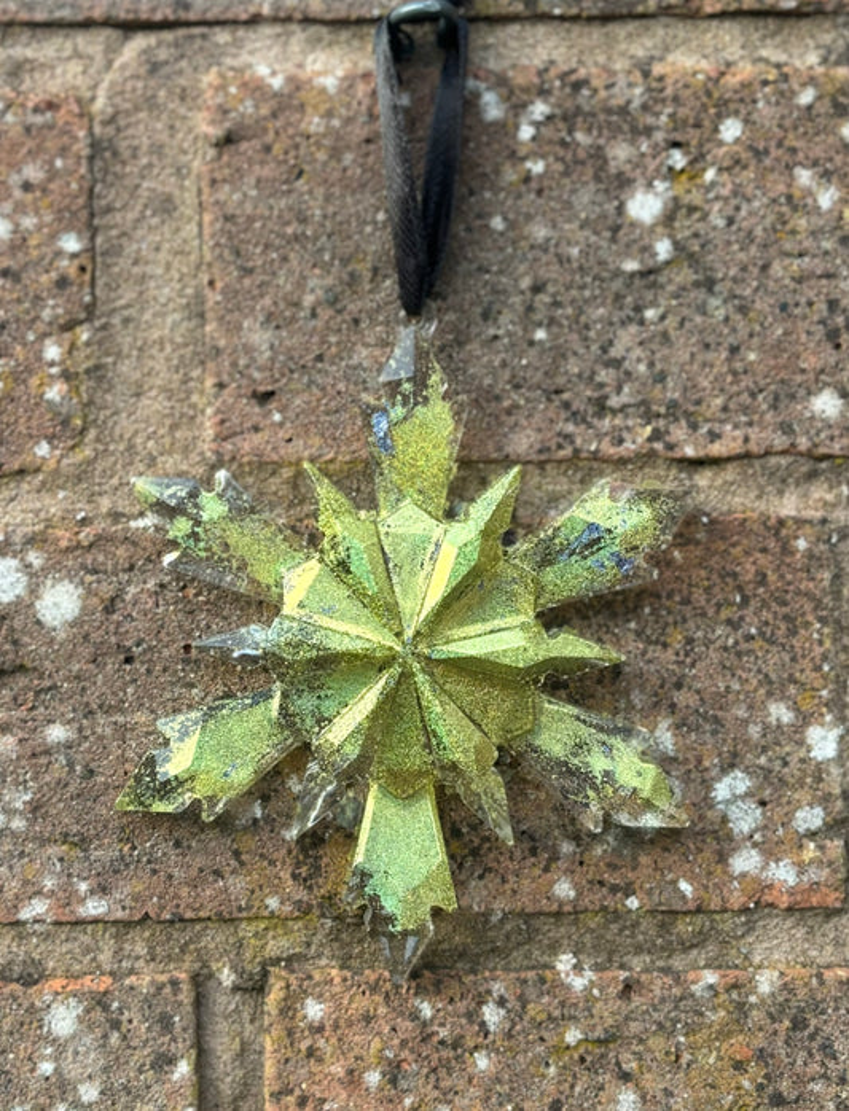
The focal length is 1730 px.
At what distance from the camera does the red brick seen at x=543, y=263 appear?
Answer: 28.9 centimeters
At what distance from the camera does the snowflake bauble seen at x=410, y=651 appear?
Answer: 26.6 centimeters
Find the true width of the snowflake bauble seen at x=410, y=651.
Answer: 8.9 centimeters
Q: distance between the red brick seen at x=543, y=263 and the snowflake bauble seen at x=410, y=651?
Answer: 7.1 centimeters
